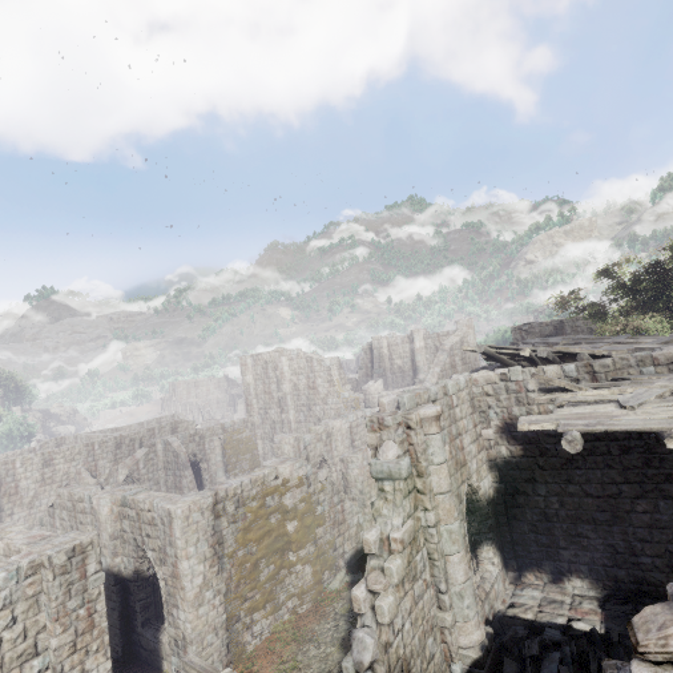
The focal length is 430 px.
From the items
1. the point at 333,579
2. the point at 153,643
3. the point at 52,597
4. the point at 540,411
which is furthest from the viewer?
the point at 333,579

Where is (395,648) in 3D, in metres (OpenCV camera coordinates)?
(1.12, 5.73, 7.94)

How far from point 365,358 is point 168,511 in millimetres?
32160

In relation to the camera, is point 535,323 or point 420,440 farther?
point 535,323

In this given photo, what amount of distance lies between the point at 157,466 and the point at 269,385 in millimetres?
11528

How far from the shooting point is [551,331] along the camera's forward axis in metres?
29.7

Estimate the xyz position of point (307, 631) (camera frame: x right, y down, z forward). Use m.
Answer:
(-1.02, 11.23, 16.67)

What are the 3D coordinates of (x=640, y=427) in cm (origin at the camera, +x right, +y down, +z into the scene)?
(533, 161, 716)

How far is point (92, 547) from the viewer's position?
40.8 ft

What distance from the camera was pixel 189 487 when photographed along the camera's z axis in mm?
32713

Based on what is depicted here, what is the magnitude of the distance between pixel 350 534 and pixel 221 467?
19775 mm

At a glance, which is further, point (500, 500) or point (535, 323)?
point (535, 323)

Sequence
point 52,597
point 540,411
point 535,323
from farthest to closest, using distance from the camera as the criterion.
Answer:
point 535,323 → point 540,411 → point 52,597

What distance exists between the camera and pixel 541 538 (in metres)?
13.6

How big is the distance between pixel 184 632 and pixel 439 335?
3118 centimetres

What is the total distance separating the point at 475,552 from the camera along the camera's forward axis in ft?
42.2

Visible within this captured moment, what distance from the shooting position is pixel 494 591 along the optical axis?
41.6 feet

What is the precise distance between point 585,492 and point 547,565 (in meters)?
2.86

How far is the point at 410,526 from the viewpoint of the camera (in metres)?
8.92

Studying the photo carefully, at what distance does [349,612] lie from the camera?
17227 mm

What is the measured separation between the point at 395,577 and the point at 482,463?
259 inches

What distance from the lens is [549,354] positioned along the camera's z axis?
45.4ft

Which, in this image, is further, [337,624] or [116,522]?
[116,522]
